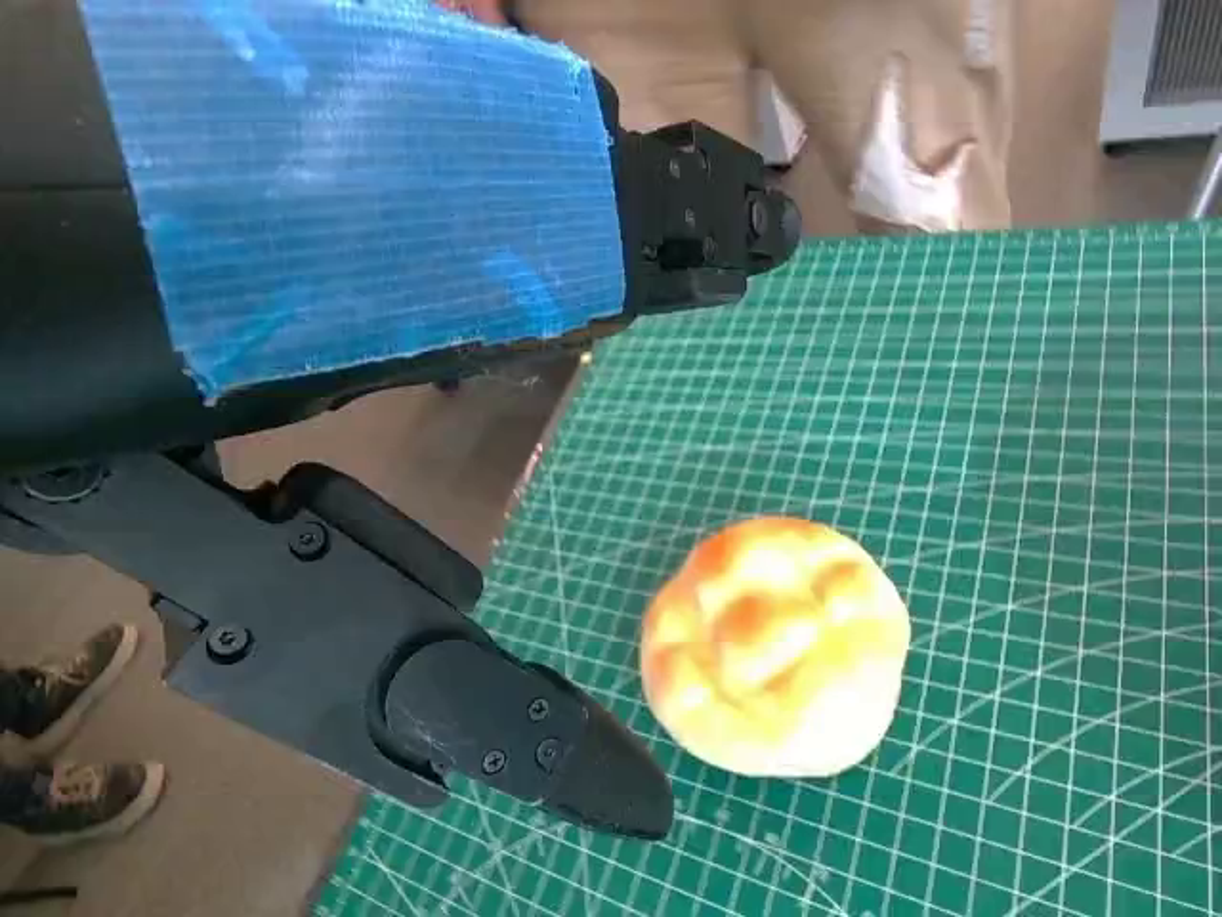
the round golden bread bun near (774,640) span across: 0.074m.
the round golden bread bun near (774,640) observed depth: 0.203m.
